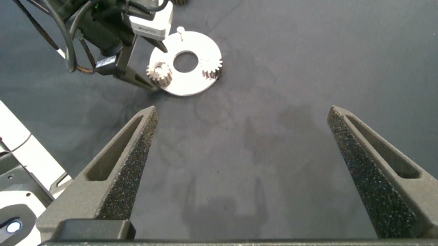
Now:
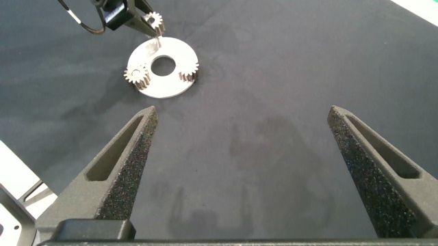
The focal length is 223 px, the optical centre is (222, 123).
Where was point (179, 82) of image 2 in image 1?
[202, 79]
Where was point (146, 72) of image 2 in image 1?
[169, 69]
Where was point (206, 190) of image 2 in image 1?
[228, 193]
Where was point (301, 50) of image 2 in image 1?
[334, 43]
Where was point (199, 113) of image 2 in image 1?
[222, 112]
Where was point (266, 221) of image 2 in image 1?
[290, 228]
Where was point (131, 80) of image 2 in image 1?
[153, 78]
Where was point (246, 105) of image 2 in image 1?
[271, 104]
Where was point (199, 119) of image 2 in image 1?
[222, 119]
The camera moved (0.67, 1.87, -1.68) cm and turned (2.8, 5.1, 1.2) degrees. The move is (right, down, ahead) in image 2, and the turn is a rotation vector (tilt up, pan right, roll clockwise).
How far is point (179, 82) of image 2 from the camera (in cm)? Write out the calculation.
In image 1: (202, 79)
Lens distortion: small
Without the rotation = (202, 79) rotated by (-2.8, -5.1, -1.2) degrees = (181, 90)
Shift in y = 90 − 82 = 8 px, too small to triangulate
Estimated depth ≈ 42.9 cm
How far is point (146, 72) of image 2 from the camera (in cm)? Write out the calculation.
In image 1: (169, 69)
Lens distortion: small
Without the rotation = (169, 69) rotated by (-2.8, -5.1, -1.2) degrees = (147, 81)
Shift in y = 81 − 72 = 9 px, too small to triangulate
Estimated depth ≈ 42.7 cm
